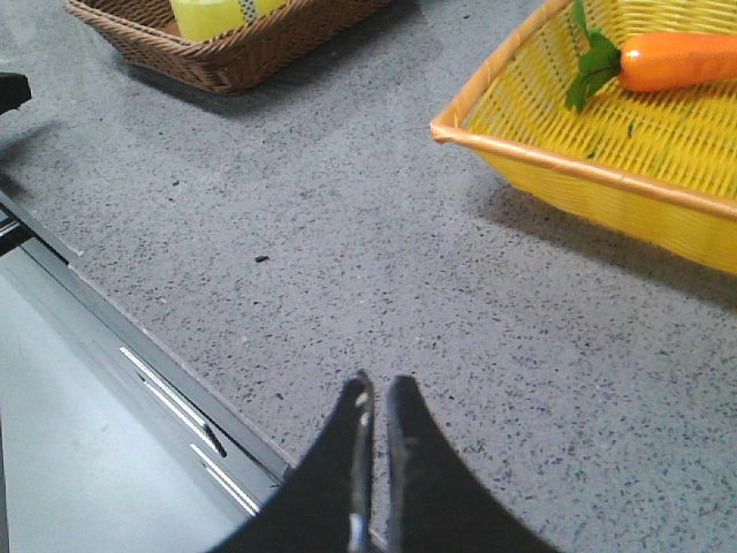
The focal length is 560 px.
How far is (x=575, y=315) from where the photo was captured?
303 mm

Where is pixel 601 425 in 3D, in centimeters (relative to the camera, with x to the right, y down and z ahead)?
(10.4, 7.4, 25.9)

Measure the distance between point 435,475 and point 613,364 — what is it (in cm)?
23.1

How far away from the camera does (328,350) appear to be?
0.307m

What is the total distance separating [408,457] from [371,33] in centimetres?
55.5

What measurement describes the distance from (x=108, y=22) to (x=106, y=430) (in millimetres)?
813

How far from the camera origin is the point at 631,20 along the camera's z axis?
1.548ft

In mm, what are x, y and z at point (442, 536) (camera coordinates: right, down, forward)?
(8, 31, 64)

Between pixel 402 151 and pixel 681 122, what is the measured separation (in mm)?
197

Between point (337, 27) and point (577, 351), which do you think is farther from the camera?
point (337, 27)

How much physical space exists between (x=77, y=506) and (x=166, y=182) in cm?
81.2

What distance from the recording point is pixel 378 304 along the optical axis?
325mm

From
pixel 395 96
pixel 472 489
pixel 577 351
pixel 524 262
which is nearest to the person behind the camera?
pixel 472 489

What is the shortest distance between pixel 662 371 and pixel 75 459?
1065mm

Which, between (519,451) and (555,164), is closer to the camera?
(519,451)

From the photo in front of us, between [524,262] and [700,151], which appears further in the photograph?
[700,151]

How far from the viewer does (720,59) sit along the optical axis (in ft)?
1.297

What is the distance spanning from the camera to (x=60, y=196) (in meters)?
0.440

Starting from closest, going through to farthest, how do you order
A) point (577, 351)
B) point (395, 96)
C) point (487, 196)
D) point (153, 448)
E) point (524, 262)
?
1. point (577, 351)
2. point (524, 262)
3. point (487, 196)
4. point (395, 96)
5. point (153, 448)

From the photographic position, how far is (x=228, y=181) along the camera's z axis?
1.398 feet

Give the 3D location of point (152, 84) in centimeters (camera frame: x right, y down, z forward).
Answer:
(-21.4, -17.4, 55.1)

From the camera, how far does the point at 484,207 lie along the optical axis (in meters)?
0.371

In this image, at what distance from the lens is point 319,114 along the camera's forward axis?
1.566ft
